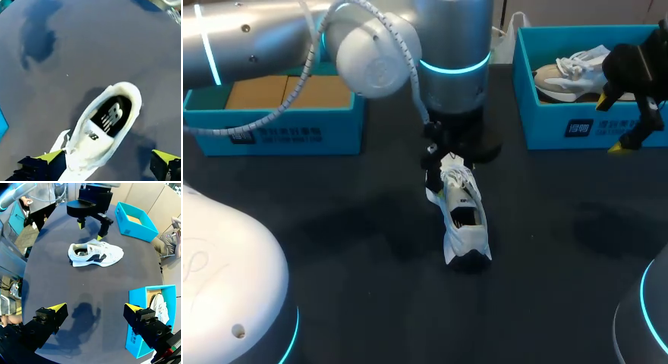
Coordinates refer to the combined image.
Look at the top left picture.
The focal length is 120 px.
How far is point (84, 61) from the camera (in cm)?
28.1
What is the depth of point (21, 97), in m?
0.274
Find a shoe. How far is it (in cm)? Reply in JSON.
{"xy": [96, 141], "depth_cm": 17.8}
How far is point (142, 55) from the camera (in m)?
0.284
